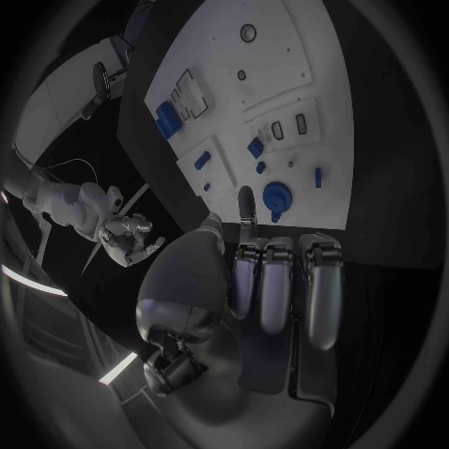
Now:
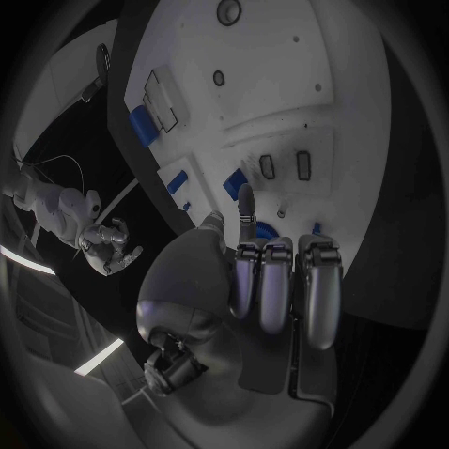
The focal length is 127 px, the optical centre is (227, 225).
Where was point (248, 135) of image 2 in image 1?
[262, 112]
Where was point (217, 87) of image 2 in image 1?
[240, 81]
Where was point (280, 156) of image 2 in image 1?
[285, 121]
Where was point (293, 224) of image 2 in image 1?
[300, 172]
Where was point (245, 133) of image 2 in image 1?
[260, 111]
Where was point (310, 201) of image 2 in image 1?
[309, 151]
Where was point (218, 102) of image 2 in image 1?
[240, 91]
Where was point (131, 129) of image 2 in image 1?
[146, 129]
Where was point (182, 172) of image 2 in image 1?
[205, 153]
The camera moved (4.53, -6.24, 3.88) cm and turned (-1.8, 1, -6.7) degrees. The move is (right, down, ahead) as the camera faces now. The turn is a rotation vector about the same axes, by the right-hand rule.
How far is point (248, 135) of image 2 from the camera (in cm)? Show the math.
In image 1: (262, 112)
Lens distortion: too large to triangulate
Estimated depth ≈ 12.0 cm
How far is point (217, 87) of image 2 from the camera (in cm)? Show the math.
In image 1: (240, 81)
Lens distortion: too large to triangulate
Estimated depth ≈ 9.3 cm
